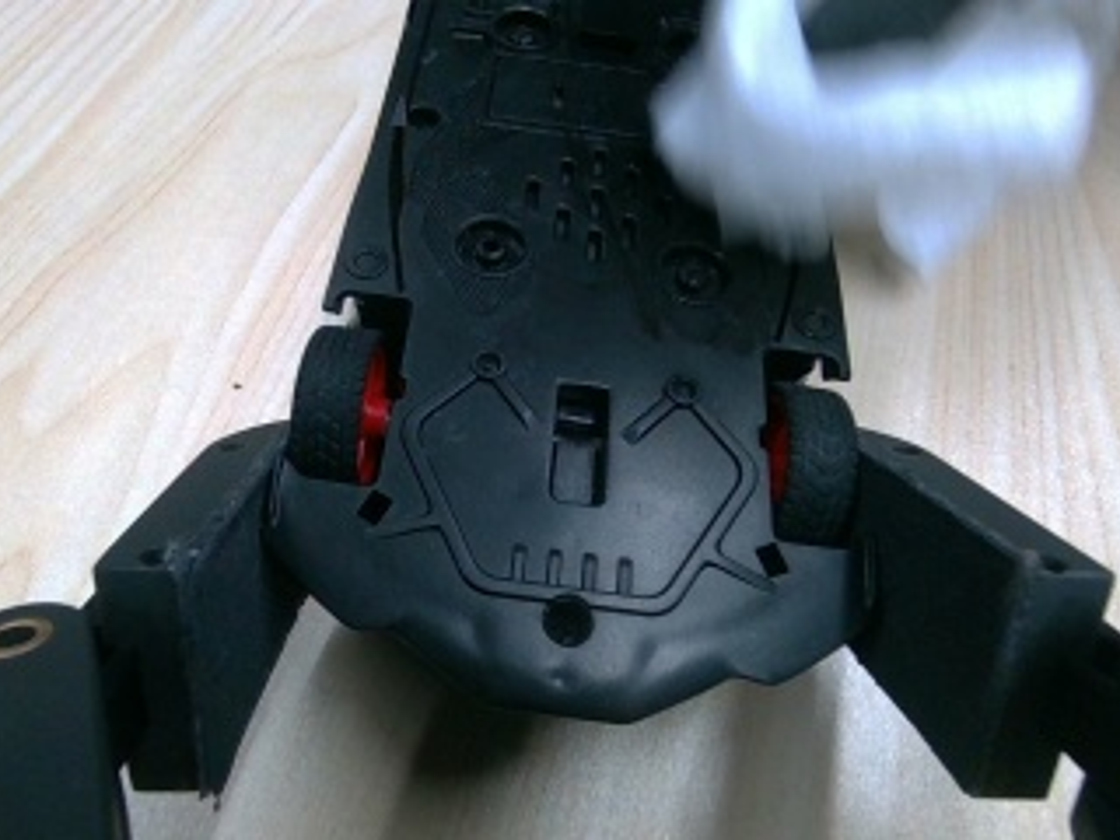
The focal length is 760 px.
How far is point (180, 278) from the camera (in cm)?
14.6
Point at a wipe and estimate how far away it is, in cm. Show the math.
Pixel: (883, 138)
Endpoints: (656, 138), (1086, 138)
Size in the image = 1086 - 656 = 430 px
True size ≈ 4.7 cm
Distance from the camera = focal length × true size / size in the image = 760 × 4.7 / 430 = 8.3 cm
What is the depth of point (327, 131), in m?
0.165
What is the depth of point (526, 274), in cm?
8.8
